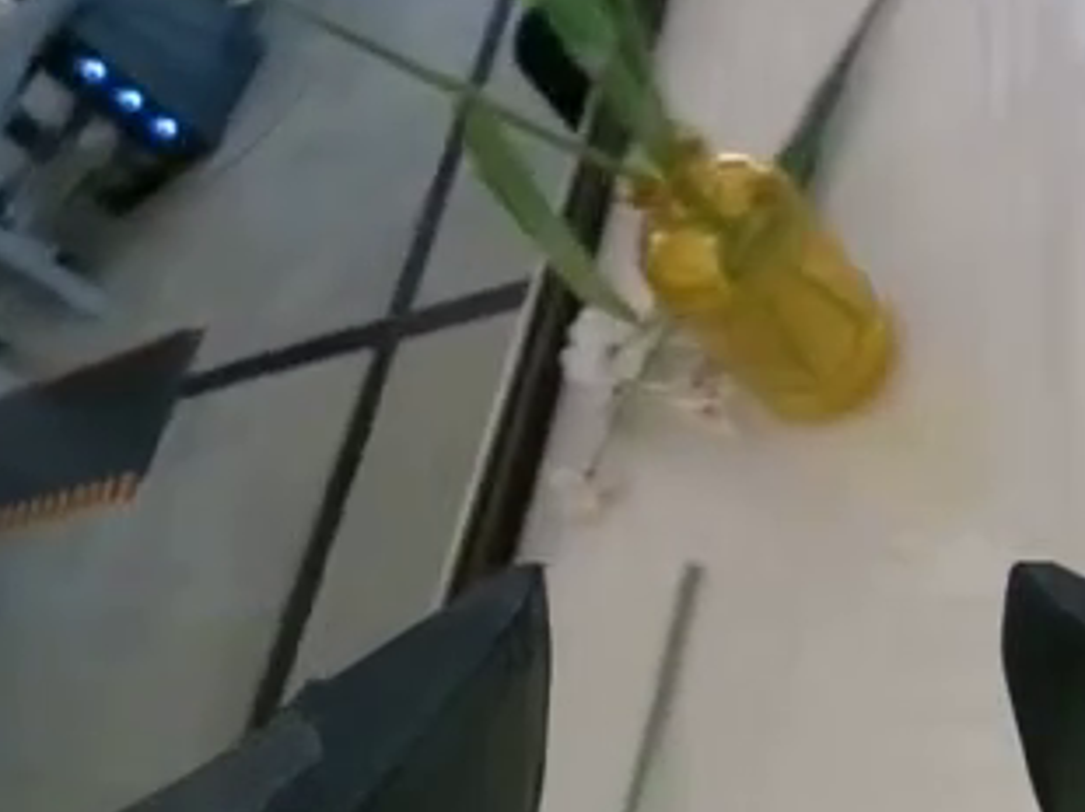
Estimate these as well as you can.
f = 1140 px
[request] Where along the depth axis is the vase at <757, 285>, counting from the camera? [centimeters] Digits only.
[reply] 40
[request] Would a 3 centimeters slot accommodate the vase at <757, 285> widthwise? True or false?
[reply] False.
